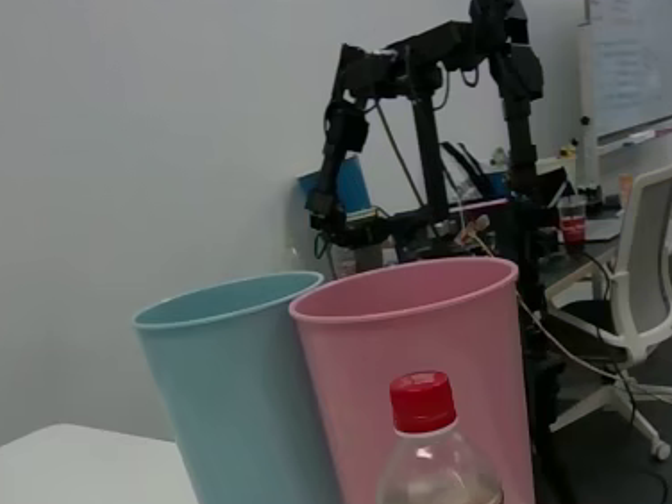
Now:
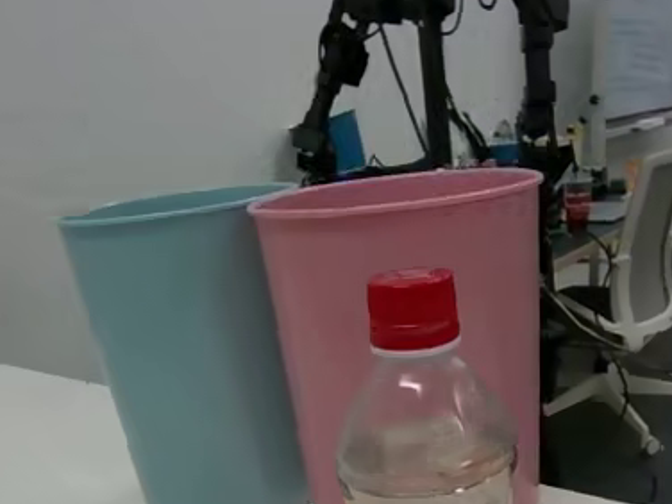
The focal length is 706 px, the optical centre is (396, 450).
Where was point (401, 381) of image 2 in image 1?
[418, 452]
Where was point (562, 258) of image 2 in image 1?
[562, 280]
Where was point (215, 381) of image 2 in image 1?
[267, 441]
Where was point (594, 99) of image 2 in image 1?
[584, 120]
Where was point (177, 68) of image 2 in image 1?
[191, 133]
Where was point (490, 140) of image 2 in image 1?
[487, 167]
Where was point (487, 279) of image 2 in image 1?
[478, 358]
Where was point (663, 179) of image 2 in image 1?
[654, 198]
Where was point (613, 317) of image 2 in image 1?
[616, 330]
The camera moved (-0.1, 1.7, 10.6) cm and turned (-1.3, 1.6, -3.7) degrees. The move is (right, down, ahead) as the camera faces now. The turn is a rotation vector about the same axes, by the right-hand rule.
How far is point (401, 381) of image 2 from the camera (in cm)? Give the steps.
In image 1: (418, 452)
Lens distortion: small
Corrected for the turn = (418, 452) rotated by (1.3, -1.6, 3.7) degrees = (399, 437)
Disparity in y = 437 - 381 = 56 px
Pixels from centre = 437 - 450 = -13 px
Depth = (focal length · move down - pixels from centre · move ahead) / disparity = (706 · 1.7 - (-13) · 10.6) / 56 = (1200.2 - (-137.8)) / 56 = 1338 / 56 = 23.9 cm
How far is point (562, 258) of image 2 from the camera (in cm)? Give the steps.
In image 1: (562, 280)
Lens distortion: small
Corrected for the turn = (562, 280) rotated by (1.3, -1.6, 3.7) degrees = (553, 275)
Disparity in y = 275 - 258 = 17 px
Pixels from centre = 275 - 450 = -175 px
Depth = (focal length · move down - pixels from centre · move ahead) / disparity = (706 · 1.7 - (-175) · 10.6) / 17 = (1200.2 - (-1855)) / 17 = 3055.2 / 17 = 179.7 cm
